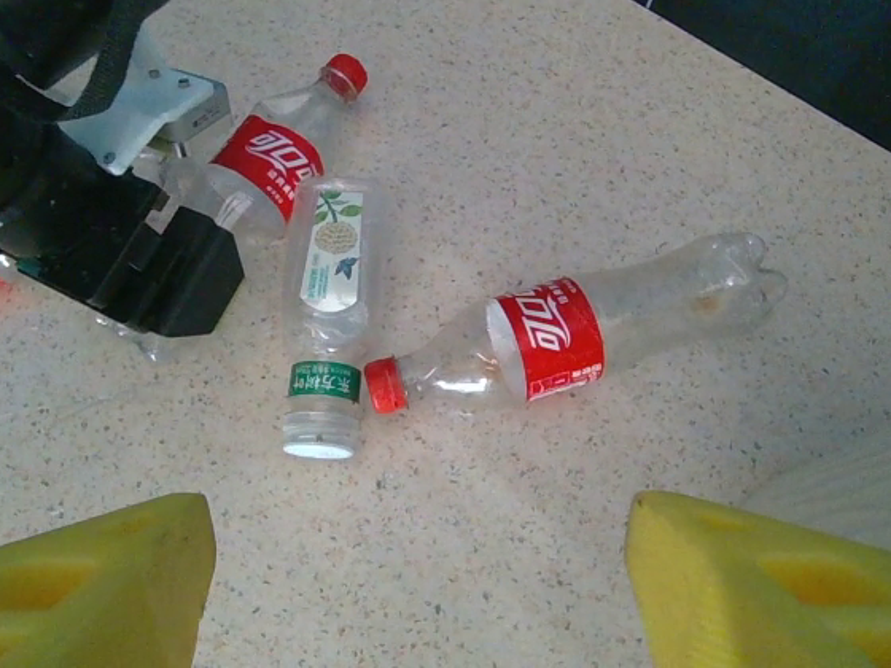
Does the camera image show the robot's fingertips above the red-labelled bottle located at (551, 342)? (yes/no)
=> No.
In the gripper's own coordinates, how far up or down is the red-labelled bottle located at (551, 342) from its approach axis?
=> Shift 0.096m down.
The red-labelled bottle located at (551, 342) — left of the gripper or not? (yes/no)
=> no
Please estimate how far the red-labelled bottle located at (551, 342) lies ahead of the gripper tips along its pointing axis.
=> Around 0.215m to go.
